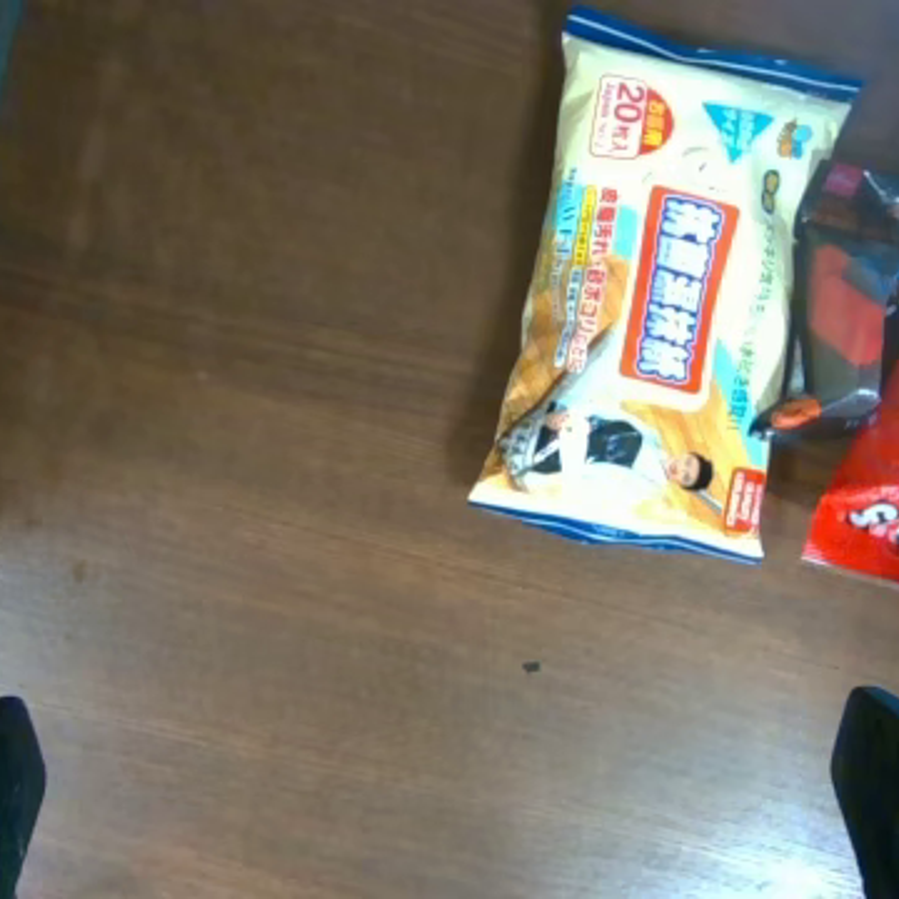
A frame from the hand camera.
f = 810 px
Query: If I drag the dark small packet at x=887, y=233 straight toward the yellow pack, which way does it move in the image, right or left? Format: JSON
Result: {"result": "left"}
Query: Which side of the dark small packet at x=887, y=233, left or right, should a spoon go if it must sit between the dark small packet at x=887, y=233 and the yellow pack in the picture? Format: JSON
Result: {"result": "left"}
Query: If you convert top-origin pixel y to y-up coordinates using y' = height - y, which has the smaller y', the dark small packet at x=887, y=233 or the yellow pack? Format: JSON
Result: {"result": "the yellow pack"}
